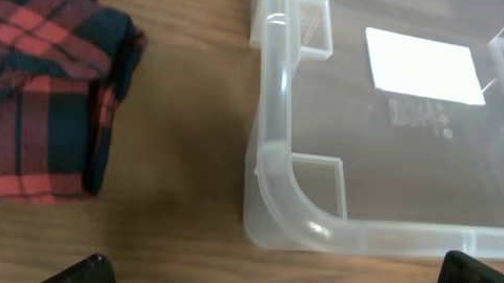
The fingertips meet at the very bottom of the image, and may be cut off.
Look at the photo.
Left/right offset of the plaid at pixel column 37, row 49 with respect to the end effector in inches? Left 5.2 inches.
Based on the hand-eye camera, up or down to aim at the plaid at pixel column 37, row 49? Up.
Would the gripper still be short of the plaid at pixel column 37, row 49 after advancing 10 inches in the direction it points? No.
